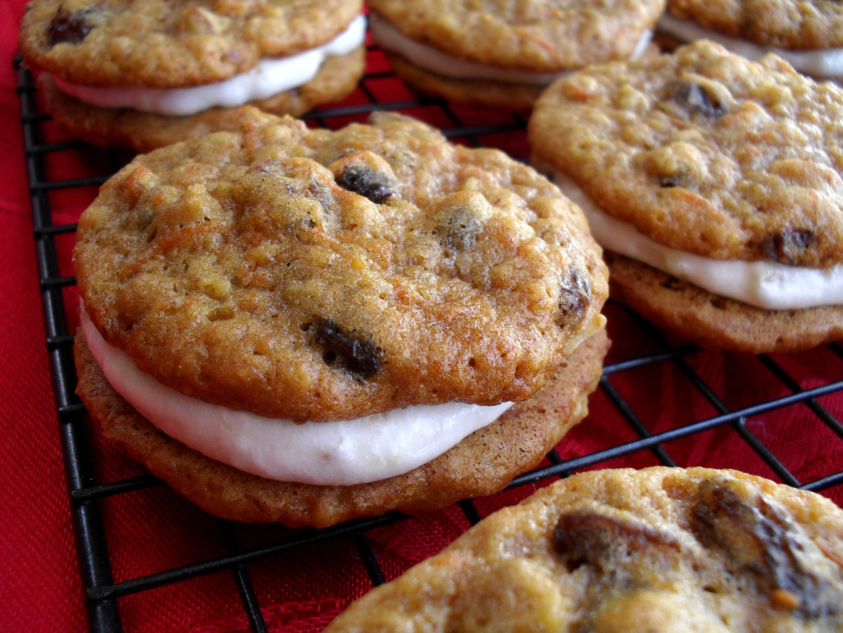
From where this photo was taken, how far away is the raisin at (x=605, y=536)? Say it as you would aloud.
one hundred thirty millimetres
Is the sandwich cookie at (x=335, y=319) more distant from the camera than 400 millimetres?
no
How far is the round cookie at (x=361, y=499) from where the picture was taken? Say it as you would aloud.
one hundred fifty-one millimetres
